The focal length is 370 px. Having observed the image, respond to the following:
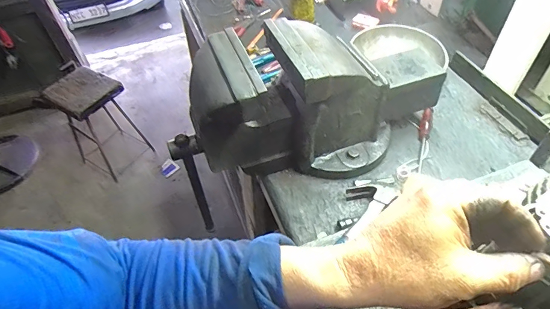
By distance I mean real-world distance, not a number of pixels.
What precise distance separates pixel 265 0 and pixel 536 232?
1216mm

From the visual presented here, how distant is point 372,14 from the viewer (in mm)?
1147

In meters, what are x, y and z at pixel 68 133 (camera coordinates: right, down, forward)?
(-1.198, -0.120, 2.146)

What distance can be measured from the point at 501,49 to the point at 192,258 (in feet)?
3.205

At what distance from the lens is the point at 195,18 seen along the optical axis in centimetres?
132.0

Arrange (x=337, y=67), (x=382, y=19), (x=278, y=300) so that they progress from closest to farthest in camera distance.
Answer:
1. (x=278, y=300)
2. (x=337, y=67)
3. (x=382, y=19)

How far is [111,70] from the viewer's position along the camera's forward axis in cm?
246.1

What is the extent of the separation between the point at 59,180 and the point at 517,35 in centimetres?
204.4

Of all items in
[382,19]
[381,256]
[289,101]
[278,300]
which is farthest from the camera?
[382,19]

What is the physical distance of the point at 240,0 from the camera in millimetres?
1298

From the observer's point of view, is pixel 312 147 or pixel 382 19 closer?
pixel 312 147

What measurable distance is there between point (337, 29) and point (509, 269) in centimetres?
108.5

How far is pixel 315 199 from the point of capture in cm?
75.1

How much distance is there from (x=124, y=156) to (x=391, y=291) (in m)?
1.897

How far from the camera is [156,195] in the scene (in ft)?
6.215

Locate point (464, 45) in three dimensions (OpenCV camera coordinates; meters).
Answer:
(0.682, -0.392, 1.330)

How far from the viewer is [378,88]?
0.688 meters

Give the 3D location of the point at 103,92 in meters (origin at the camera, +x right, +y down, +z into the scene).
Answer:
(-0.728, -0.264, 1.569)

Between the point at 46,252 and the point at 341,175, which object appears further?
the point at 341,175

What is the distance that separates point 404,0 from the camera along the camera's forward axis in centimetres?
101.1

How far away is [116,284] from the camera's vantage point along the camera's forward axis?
319 mm

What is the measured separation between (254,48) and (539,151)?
0.747 metres

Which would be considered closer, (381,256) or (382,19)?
(381,256)
